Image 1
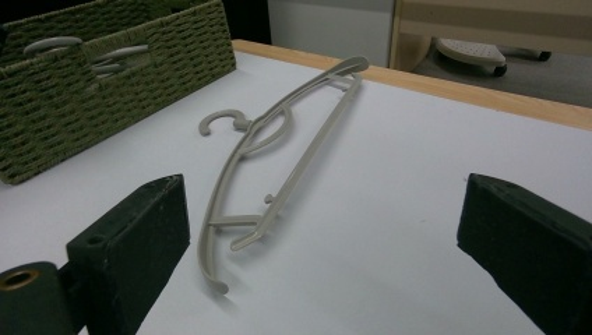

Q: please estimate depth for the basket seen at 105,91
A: 39.8 cm.
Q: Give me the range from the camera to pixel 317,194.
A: 30.7 cm.
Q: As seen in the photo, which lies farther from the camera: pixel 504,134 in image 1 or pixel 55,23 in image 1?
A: Pixel 55,23 in image 1.
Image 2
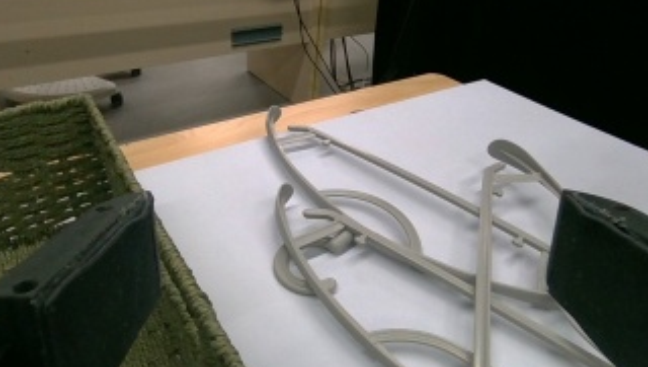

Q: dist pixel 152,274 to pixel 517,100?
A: 71.8 cm.
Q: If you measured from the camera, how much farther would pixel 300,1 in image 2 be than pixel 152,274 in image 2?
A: 158.3 cm.
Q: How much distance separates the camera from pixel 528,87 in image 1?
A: 150.0 cm.
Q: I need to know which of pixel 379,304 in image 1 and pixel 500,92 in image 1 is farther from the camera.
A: Pixel 500,92 in image 1.
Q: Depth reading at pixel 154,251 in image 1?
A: 7.5 cm.
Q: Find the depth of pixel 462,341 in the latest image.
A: 31.9 cm.
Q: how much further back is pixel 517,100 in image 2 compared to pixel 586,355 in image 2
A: 39.9 cm.
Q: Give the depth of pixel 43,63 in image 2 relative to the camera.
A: 123.4 cm.
